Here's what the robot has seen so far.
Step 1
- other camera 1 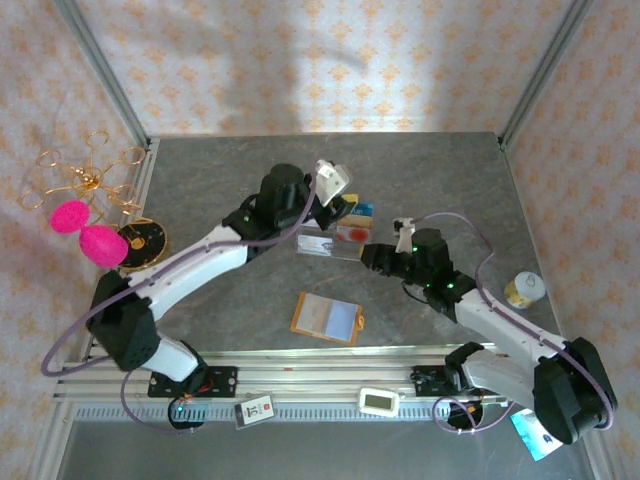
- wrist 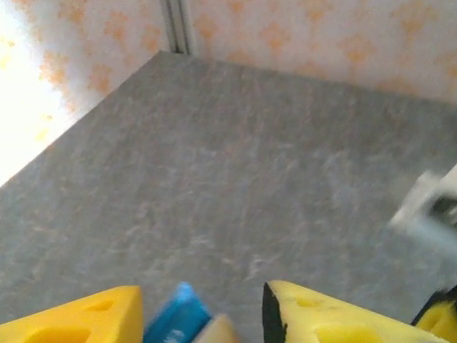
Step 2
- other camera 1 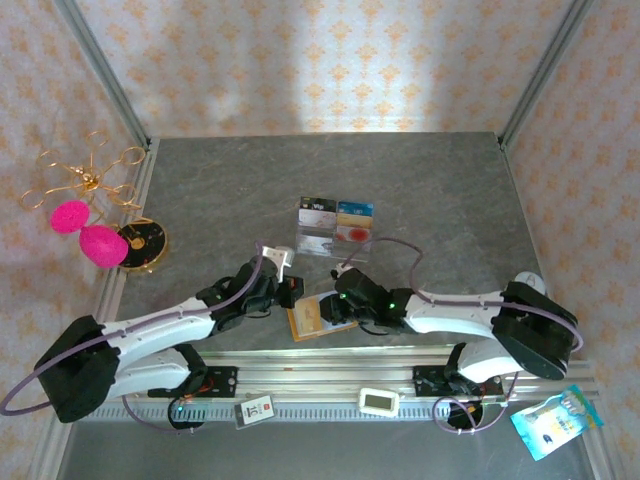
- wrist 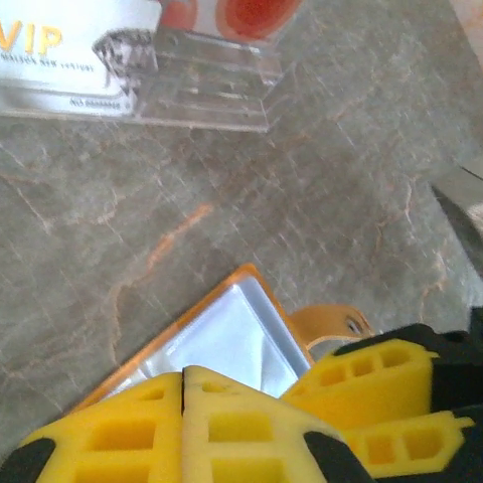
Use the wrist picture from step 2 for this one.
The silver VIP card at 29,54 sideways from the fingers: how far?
left by 6.6 cm
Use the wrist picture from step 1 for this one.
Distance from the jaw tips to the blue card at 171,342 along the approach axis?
11.9 cm
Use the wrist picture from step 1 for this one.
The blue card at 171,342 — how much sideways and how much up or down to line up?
left by 1.9 cm, then down by 16.1 cm
